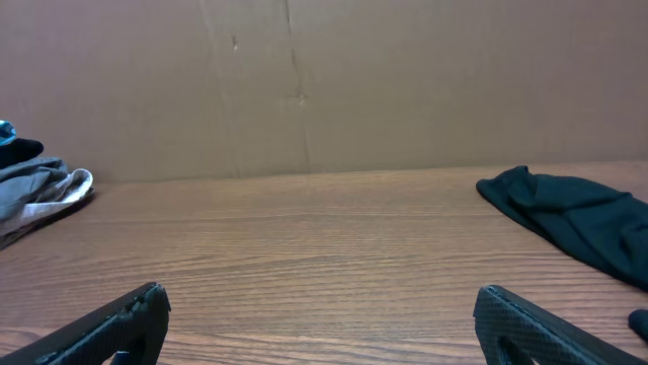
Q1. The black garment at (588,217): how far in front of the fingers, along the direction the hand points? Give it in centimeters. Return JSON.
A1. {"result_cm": 24.9}

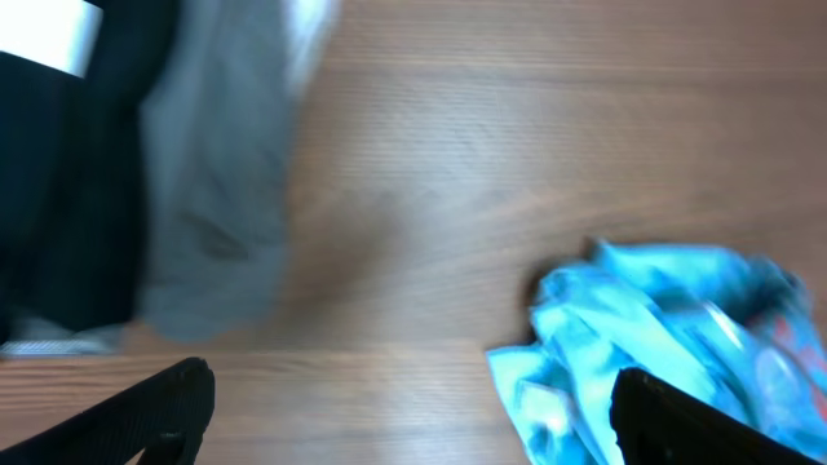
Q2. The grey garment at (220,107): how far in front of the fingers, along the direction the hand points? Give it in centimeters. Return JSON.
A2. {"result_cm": 14.8}

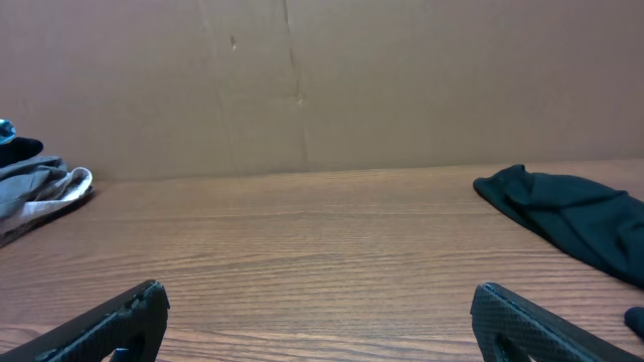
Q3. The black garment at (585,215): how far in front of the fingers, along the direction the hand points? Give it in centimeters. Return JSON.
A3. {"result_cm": 24.9}

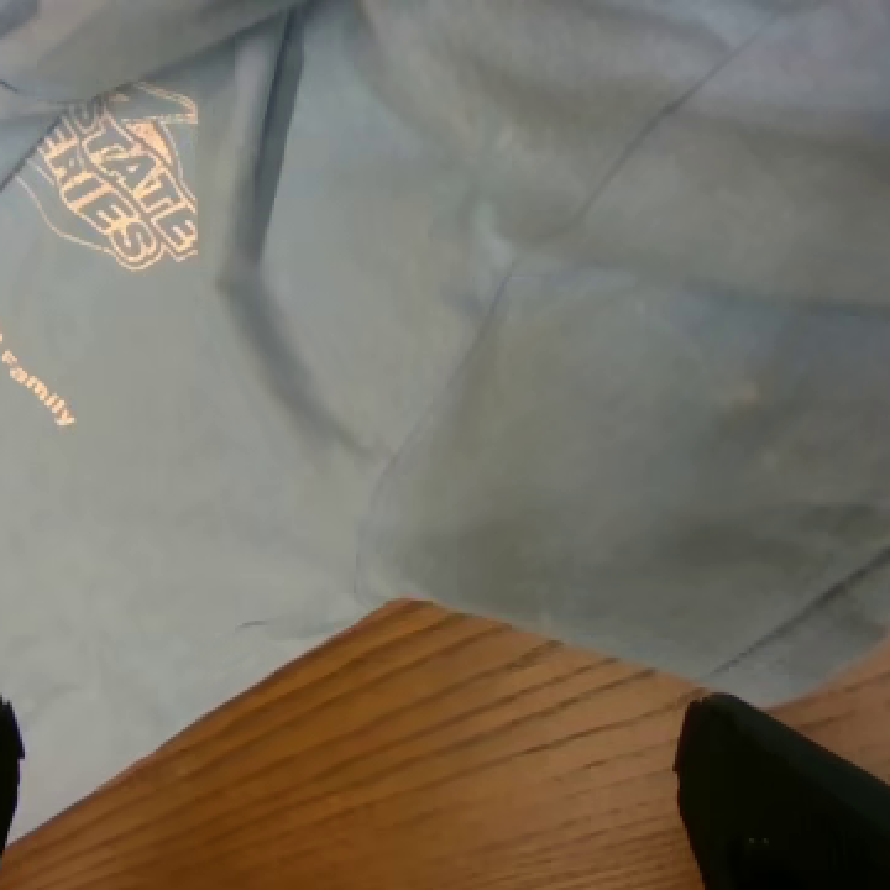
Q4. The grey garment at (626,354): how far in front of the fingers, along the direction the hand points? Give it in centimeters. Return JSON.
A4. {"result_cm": 12.1}

